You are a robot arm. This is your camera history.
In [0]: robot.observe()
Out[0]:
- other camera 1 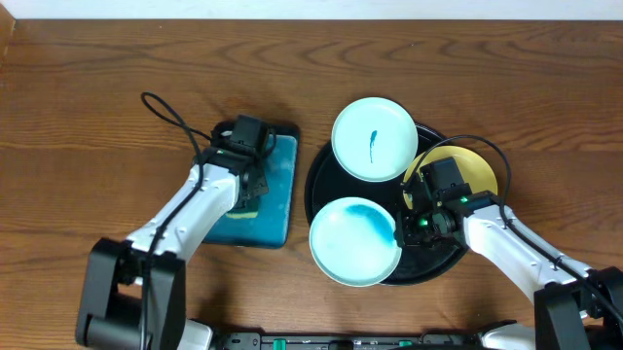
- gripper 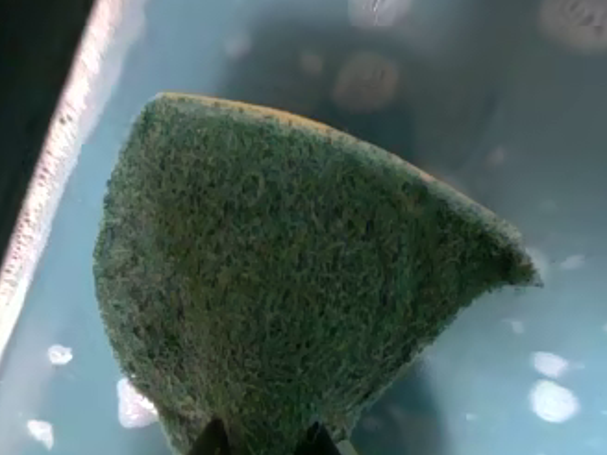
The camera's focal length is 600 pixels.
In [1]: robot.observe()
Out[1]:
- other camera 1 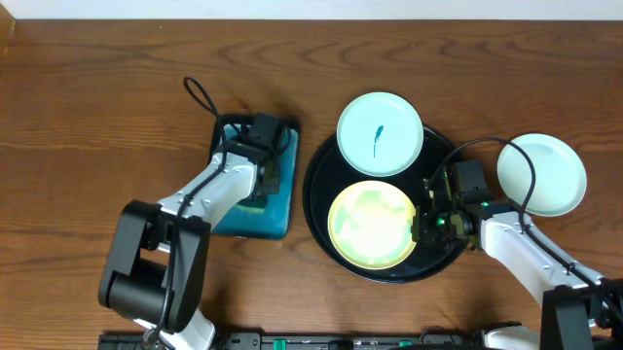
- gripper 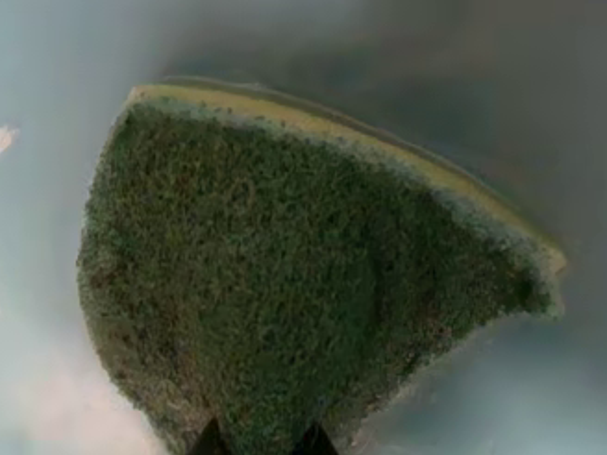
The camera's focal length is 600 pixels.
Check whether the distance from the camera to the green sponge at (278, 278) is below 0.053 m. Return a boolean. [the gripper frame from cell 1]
false
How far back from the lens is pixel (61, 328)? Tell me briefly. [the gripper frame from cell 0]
Close to 0.136 m.
